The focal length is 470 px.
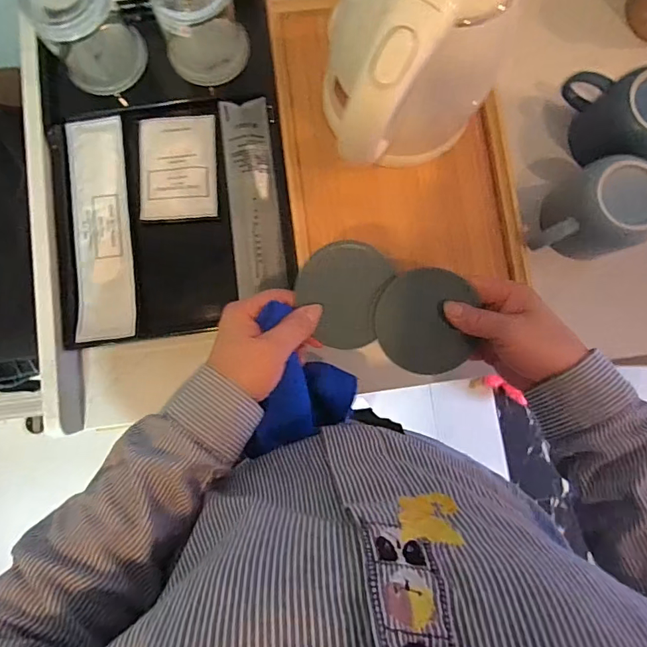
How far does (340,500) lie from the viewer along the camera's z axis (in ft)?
1.183

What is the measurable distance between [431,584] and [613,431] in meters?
0.183

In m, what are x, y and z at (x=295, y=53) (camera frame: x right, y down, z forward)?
(-0.029, -0.272, 0.453)

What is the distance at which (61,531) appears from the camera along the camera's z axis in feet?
0.949

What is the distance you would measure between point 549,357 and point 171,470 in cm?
25.4

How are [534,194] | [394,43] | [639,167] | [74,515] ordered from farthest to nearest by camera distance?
1. [534,194]
2. [639,167]
3. [74,515]
4. [394,43]

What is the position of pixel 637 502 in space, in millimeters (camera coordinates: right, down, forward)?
(192, 109, 296)

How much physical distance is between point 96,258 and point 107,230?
0.028 meters

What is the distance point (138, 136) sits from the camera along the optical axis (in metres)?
0.433

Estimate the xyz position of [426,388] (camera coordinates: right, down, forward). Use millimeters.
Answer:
(259, 162, 1195)

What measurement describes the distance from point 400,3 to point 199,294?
0.319m

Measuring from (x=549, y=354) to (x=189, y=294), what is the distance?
1.100 feet

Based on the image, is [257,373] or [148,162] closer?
[257,373]

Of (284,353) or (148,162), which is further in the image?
(148,162)

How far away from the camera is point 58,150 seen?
16.74 inches

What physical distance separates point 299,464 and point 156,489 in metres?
0.108

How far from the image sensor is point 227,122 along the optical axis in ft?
1.418

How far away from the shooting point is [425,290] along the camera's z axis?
1.152 ft

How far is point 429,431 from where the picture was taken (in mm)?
1191

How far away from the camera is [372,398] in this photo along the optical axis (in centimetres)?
118.5

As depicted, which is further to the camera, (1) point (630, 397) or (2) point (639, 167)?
(2) point (639, 167)

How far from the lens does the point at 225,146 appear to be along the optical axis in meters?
0.433

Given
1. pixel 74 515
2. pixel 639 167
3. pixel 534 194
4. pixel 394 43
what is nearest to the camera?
pixel 394 43
